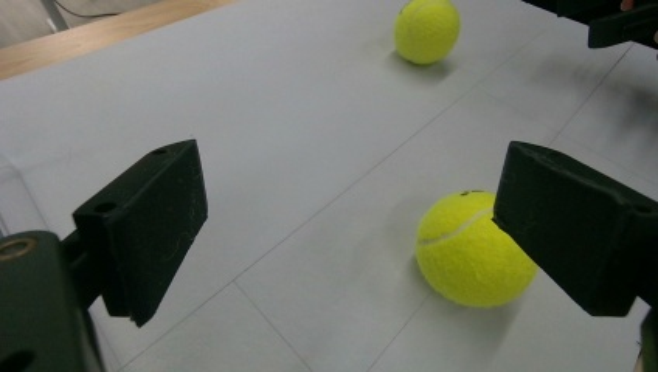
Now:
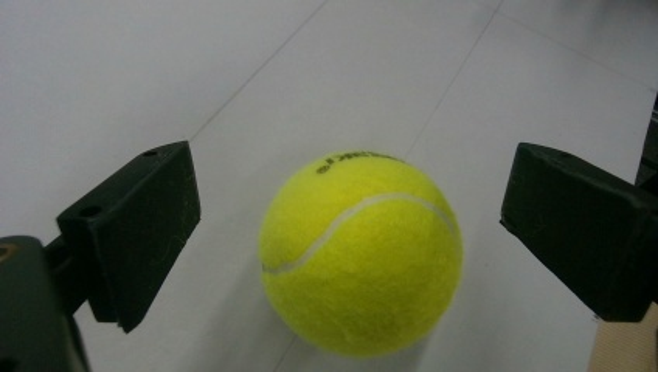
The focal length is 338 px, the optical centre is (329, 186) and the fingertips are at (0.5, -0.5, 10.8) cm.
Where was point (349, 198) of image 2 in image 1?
[483, 205]
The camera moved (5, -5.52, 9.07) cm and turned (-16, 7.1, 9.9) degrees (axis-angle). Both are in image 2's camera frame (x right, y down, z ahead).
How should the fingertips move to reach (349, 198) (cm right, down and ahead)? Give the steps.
In image 1: (483, 205)
Lens distortion: small
Corrected for the turn = (483, 205) rotated by (16, -7.1, -9.9) degrees = (432, 88)
Parallax in y = 88 - 198 = -110 px
Pixels from centre = 88 - 186 = -98 px
Depth = (focal length * move down - pixels from centre * move ahead) / parallax = (338 * (-5.52) - (-98) * 9.07) / (-110) = (-1865.76 - (-888.86)) / (-110) = -976.9 / (-110) = 8.9 cm
Right of the camera = (x - centre x) * depth / focal length = (349 - 329) * 8.9 / 338 = 0.5 cm
Down from the camera = (y - centre y) * depth / focal length = (198 - 186) * 8.9 / 338 = 0.3 cm
Offset = (right, down, depth) - fingertips = (0.5, 0.3, 8.9) - (0.5, -0.5, 10.8) = (0.0, 0.8, -1.9) cm
Is that point where the fingertips would close? yes
